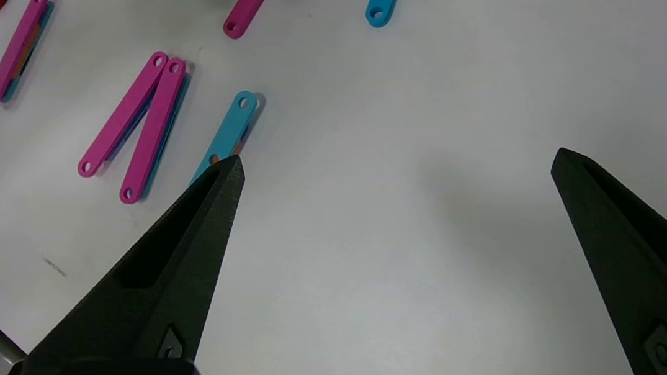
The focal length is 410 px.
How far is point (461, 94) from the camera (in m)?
0.278
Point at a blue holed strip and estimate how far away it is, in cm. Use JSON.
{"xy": [51, 6], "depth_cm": 42.4}
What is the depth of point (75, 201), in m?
0.363
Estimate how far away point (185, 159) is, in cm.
33.5
